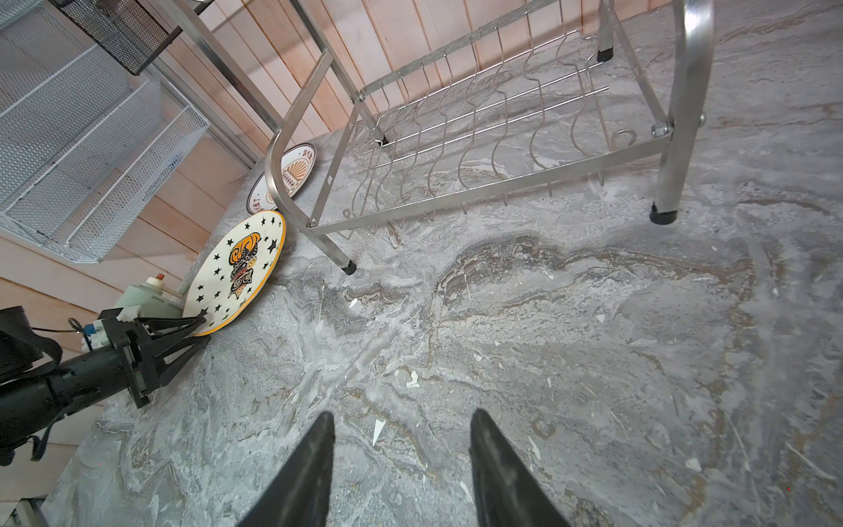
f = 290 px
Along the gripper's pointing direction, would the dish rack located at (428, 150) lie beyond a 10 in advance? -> Yes.
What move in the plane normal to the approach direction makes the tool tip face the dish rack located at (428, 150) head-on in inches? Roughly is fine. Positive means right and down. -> (2, -1)
